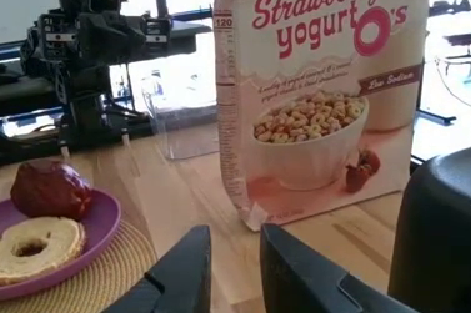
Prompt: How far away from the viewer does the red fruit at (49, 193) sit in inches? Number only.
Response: 17.3

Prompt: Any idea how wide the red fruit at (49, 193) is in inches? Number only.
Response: 3.2

